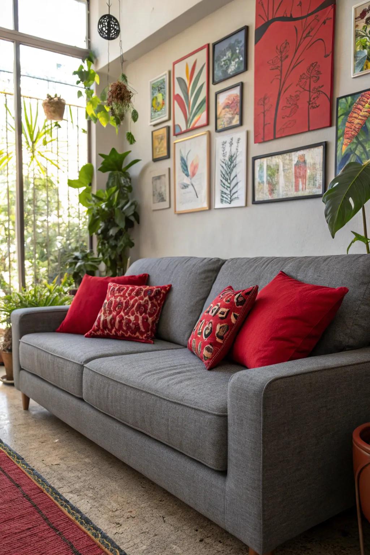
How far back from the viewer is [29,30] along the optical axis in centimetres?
414

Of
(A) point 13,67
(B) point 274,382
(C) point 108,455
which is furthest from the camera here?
(A) point 13,67

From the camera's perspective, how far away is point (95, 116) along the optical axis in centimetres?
414

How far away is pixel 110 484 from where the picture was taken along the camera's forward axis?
1.97 meters

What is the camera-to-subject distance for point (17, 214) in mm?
4168

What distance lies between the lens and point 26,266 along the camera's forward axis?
4.24 metres

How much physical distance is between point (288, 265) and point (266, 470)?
1.06 m

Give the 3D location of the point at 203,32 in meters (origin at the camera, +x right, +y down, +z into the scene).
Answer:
(0.13, -1.69, 3.32)

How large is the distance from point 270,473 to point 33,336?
1899mm

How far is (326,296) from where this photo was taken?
1.71 m

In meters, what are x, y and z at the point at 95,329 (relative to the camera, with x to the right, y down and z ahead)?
(-0.51, 0.29, 2.73)

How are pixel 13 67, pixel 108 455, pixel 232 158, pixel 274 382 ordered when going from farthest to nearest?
pixel 13 67, pixel 232 158, pixel 108 455, pixel 274 382

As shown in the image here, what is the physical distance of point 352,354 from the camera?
1.59 m

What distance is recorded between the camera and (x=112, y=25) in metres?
3.72

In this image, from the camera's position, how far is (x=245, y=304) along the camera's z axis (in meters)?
1.96

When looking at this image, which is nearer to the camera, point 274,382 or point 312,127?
point 274,382

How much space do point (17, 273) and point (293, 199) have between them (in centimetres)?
259

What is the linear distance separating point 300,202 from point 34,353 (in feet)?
5.58

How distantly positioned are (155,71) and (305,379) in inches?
126

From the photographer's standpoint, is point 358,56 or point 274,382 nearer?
point 274,382

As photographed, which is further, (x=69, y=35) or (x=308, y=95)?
(x=69, y=35)

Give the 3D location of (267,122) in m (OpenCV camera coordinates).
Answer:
(0.48, -0.91, 2.83)

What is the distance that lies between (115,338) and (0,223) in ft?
6.69
